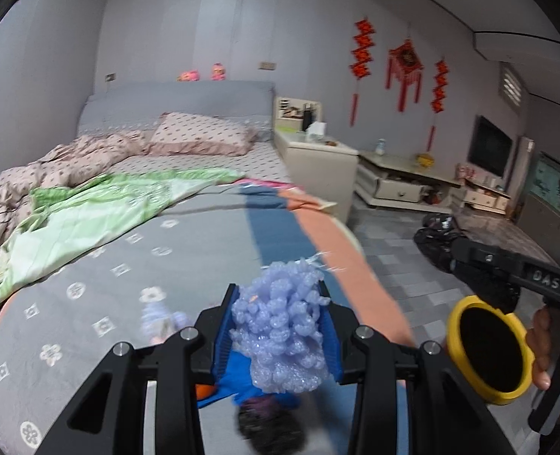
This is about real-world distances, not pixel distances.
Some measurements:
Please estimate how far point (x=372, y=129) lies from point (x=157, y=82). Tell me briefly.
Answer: The distance from point (x=372, y=129) to point (x=157, y=82) is 2.381 metres.
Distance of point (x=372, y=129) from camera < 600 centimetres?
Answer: Yes.
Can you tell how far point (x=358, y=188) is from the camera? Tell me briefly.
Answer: Point (x=358, y=188) lies at roughly 2.337 metres from the camera.
